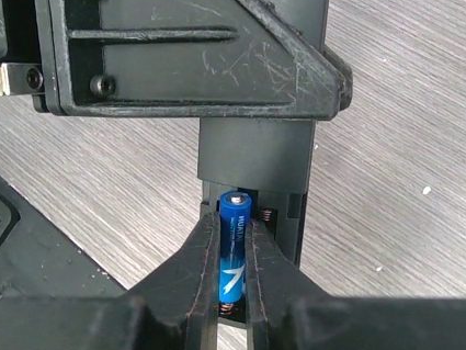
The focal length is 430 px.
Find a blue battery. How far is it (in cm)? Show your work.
Location: (234, 268)
Edges: (234, 307), (235, 191)
Size in the image = √((235 − 234)² + (307 − 191)²) = 116 px
Actual size ≈ 4.1 cm
Depth = focal length × actual size ÷ size in the image = 430 × 4.1 ÷ 116 = 15.2 cm
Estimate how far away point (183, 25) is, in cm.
12.7
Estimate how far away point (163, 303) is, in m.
0.076
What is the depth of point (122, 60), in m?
0.135
